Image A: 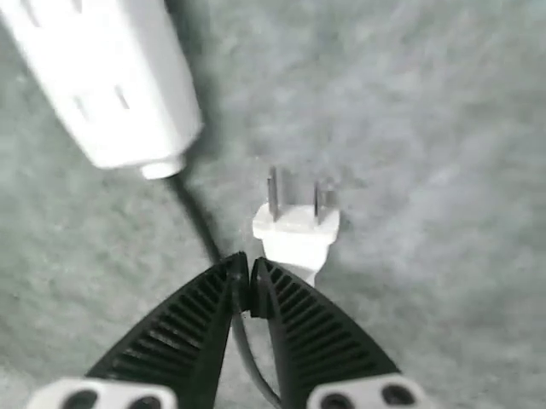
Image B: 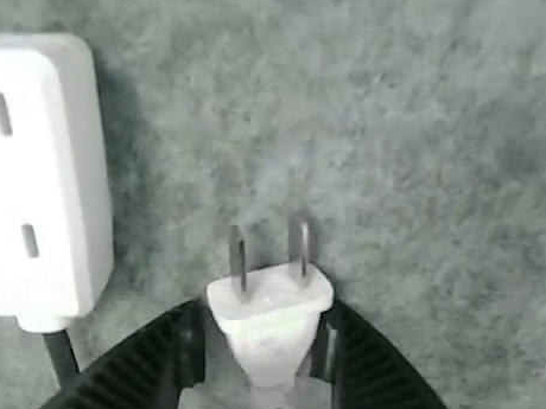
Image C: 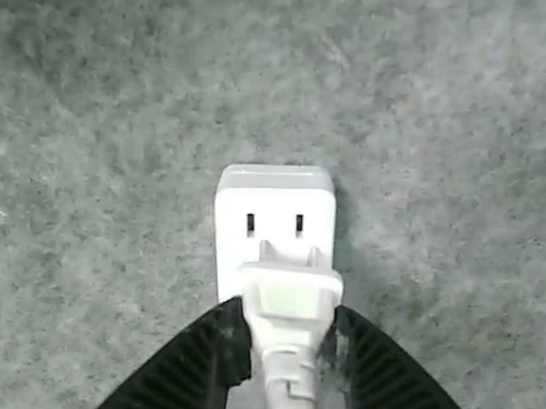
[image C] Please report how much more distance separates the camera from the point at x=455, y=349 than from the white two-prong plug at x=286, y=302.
~5.1 cm
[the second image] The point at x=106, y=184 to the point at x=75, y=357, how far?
~4.9 cm
